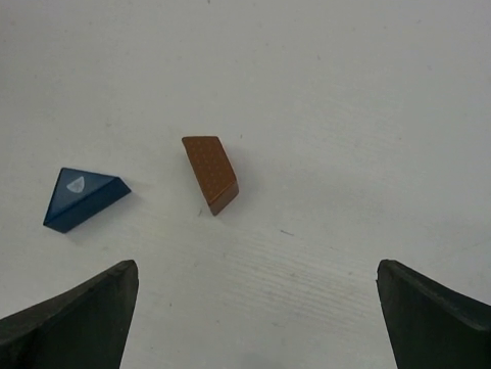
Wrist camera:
Operator: I'd like the real length of the brown block near (210, 165), please.
Robot: 0.049 m.
Operator: More than 0.055 m wide: is that true of the brown block near (210, 165)?
Robot: No.
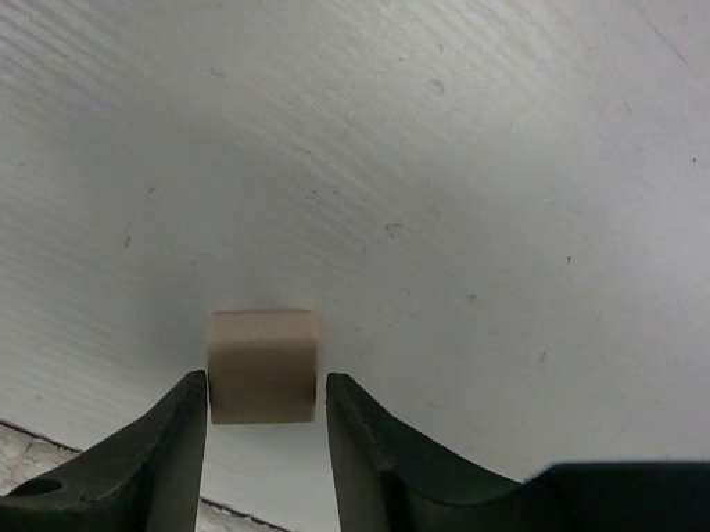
Operator: More than 0.05 m wide: is that true of the smooth tan cube?
Robot: No.
